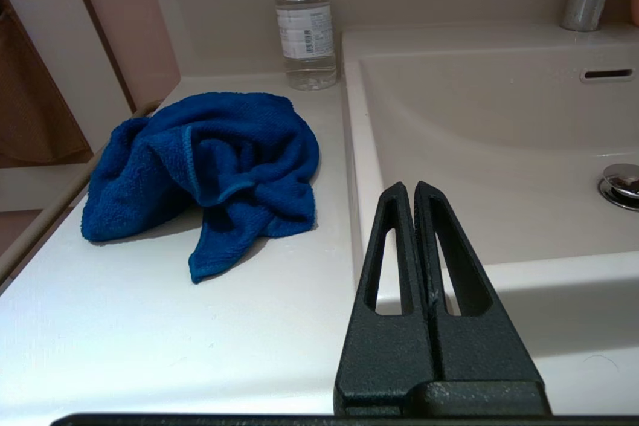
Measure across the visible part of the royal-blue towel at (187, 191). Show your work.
Actual span ≈ 17.6 cm
Edges: (80, 233), (317, 142)
Span in the image = sqrt((317 - 80)^2 + (233 - 142)^2) = 254 px
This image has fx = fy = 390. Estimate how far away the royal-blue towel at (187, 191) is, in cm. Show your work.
Distance = focal length * actual span / span in the image = 390 * 17.6 / 254 = 27.0 cm
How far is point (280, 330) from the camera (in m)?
0.206
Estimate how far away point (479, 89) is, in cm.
44.9
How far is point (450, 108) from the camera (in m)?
0.453
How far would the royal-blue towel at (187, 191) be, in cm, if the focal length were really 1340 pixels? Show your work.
Distance = focal length * actual span / span in the image = 1340 * 17.6 / 254 = 92.9 cm
